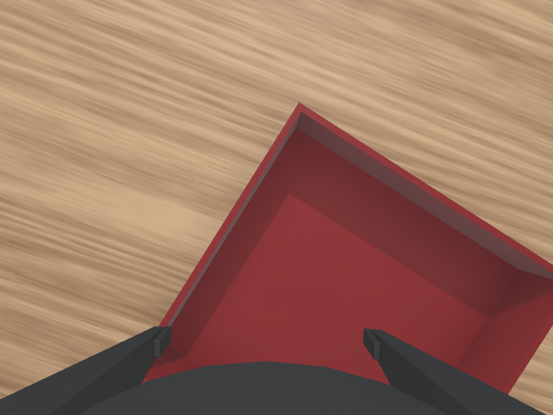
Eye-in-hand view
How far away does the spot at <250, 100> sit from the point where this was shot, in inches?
10.8 in
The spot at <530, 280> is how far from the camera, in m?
0.261 m
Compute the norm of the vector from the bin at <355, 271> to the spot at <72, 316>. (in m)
0.220 m
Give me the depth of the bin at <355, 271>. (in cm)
27.6 cm
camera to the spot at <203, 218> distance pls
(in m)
0.276 m
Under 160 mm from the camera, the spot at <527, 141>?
No
